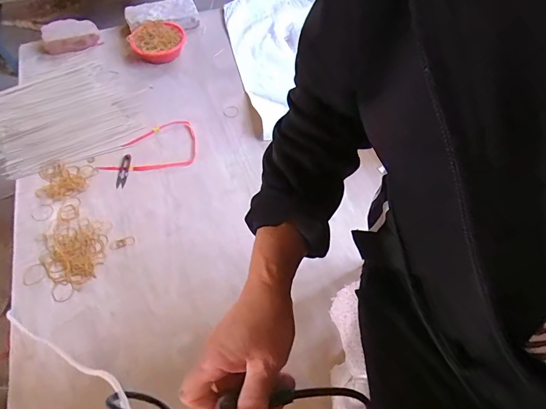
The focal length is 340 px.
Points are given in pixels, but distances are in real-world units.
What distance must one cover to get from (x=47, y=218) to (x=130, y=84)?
1.633ft

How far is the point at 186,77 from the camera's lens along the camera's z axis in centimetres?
111.3

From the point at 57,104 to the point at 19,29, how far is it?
1665mm

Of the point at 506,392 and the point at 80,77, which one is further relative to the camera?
the point at 80,77

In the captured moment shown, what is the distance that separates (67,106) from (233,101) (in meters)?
0.49

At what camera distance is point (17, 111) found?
0.96 m

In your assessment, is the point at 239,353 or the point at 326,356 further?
the point at 326,356

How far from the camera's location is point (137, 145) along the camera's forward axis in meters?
0.95

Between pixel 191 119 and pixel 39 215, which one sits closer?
pixel 39 215

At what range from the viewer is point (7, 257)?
4.222 feet

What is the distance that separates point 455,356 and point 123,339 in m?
0.61

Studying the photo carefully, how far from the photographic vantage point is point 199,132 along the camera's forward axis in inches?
38.81

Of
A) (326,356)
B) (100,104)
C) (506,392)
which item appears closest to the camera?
(506,392)

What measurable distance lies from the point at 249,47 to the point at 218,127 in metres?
0.40

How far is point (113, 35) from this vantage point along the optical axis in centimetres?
116.1

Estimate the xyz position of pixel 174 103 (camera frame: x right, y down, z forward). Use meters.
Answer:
(-0.307, -0.313, 1.040)

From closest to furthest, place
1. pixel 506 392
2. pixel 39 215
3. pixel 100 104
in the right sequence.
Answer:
pixel 506 392 < pixel 39 215 < pixel 100 104

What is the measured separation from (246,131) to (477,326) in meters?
0.83

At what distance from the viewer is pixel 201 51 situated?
3.859ft

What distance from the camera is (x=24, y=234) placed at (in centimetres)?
77.5

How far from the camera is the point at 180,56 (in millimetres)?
1148

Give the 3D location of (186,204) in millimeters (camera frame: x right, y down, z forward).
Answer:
(-213, -1, 830)

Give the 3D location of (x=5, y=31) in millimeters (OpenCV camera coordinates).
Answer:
(-1602, -1038, 1978)
